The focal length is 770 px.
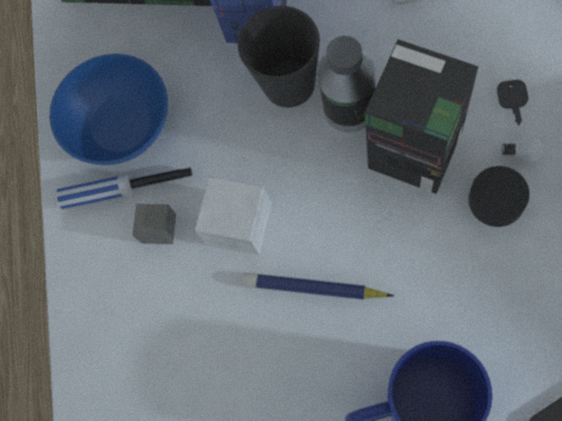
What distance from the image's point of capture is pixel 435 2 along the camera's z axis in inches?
29.89

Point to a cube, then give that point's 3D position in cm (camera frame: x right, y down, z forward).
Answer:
(234, 215), at (-4.1, 0.4, 66.5)

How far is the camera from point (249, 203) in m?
0.667

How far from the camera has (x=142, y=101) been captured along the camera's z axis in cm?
76.1

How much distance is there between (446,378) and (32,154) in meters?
1.393

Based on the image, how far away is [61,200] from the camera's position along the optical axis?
0.725m

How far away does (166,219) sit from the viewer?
2.279 ft

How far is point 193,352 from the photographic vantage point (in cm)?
68.6

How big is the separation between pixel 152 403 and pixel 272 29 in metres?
0.354

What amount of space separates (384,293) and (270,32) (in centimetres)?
26.2

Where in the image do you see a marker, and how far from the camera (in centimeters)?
[311,286], 67.7 centimeters

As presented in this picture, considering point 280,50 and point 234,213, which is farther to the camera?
point 280,50

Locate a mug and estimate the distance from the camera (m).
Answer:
(434, 387), 0.646 m

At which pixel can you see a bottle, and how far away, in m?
(346, 83), 0.646 m

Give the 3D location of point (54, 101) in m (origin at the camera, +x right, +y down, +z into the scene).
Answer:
(-0.214, -0.103, 0.734)

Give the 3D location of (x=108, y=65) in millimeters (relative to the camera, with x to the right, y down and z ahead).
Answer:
(-167, -141, 749)

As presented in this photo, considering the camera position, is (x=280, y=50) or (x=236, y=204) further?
(x=280, y=50)

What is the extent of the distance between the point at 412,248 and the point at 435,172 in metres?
0.079

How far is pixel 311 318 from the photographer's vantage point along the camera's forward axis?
2.234 feet

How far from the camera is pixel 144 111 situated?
75.8 cm
